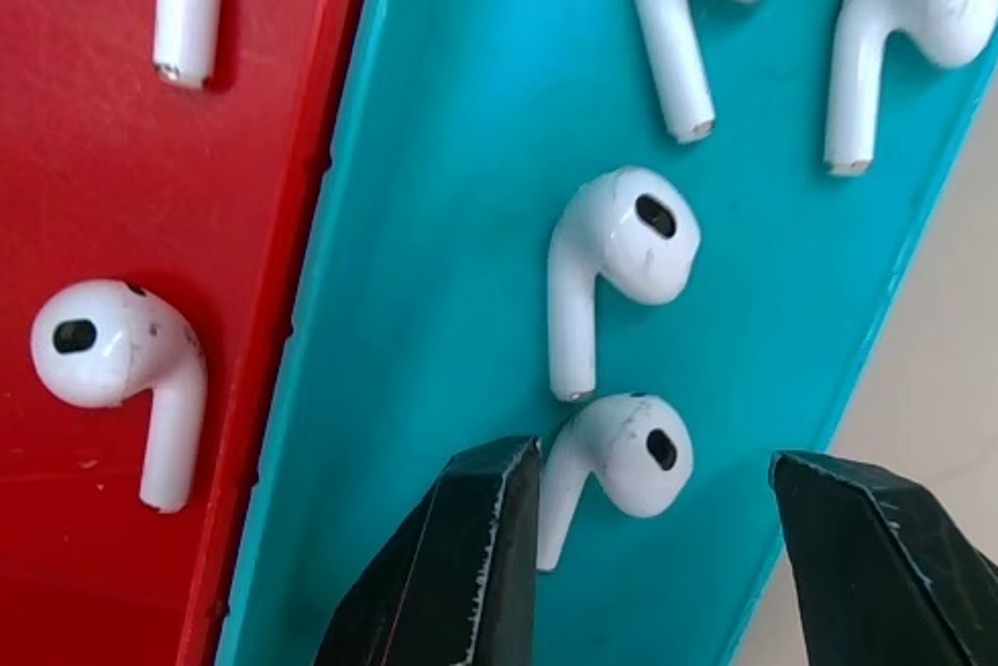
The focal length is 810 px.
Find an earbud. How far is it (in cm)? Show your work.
Location: (108, 341)
Opposite edges: (62, 291), (196, 447)
Apparent span = √((196 - 62)² + (447 - 291)²) = 206 px
True span ≈ 2.4 cm
Distance = focal length × true span / apparent span = 810 × 2.4 / 206 = 9.4 cm
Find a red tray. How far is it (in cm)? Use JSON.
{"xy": [98, 172], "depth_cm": 9.5}
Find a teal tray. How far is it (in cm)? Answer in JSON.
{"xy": [497, 86], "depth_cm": 9.4}
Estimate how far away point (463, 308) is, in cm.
10.3
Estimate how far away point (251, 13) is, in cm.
9.1
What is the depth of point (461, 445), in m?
0.110
